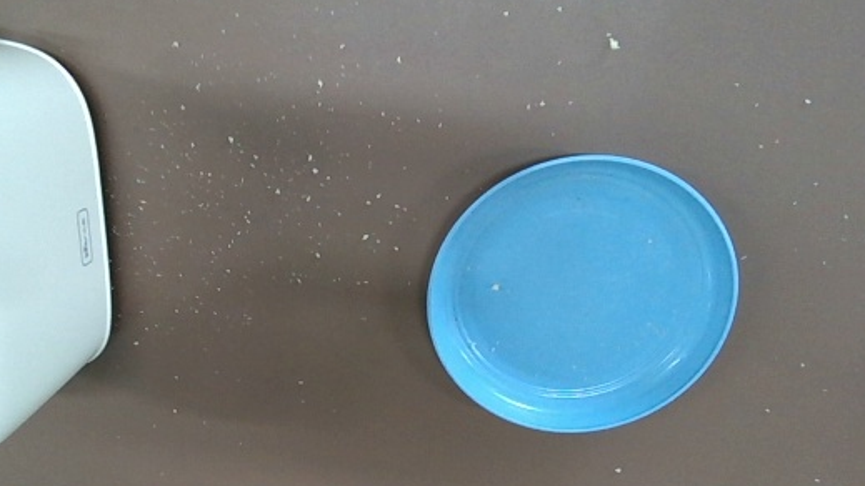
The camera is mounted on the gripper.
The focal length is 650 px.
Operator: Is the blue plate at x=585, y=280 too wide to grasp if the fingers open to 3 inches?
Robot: Yes
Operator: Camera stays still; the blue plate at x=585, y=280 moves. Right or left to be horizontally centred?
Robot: Left
